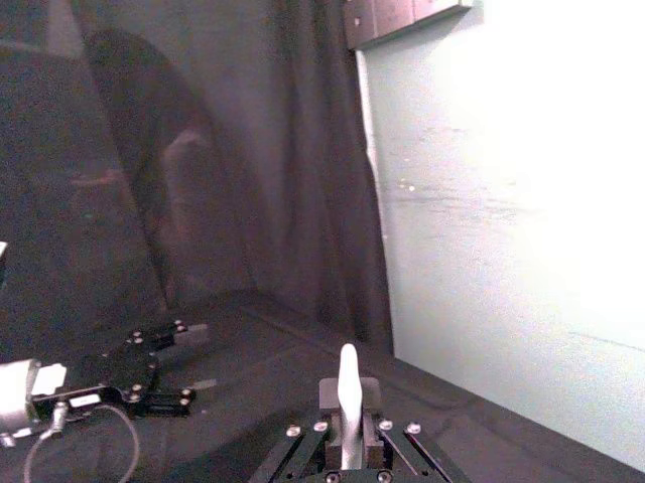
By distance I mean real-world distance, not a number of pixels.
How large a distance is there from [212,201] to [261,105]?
8.89 inches

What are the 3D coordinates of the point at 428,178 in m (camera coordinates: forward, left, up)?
(0.792, -0.213, 0.127)

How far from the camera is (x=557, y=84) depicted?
1.872ft

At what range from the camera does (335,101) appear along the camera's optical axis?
0.843 metres

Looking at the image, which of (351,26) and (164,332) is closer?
(164,332)

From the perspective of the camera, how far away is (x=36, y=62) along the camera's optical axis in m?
0.646

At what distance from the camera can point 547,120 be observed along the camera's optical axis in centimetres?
59.4

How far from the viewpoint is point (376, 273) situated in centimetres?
91.1

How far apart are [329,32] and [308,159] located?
261 millimetres

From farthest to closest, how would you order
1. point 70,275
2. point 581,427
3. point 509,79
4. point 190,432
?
point 70,275
point 581,427
point 509,79
point 190,432

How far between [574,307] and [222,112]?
72.9cm

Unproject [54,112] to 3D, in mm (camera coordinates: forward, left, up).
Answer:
(672, 457, 223)

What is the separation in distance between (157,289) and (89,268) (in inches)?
5.30

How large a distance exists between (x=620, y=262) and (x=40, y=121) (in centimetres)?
94.2

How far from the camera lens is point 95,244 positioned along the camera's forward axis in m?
0.751

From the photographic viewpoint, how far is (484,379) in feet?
2.656

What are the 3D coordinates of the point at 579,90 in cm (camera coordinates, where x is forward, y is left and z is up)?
(55.2, -36.2, 21.4)

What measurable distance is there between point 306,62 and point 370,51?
0.135 metres

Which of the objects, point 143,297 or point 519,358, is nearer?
point 519,358

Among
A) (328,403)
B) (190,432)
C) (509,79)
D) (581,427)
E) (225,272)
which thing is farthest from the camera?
(225,272)

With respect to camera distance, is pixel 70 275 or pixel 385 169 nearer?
pixel 70 275

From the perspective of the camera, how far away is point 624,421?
0.620m

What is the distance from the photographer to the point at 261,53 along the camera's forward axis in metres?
0.797
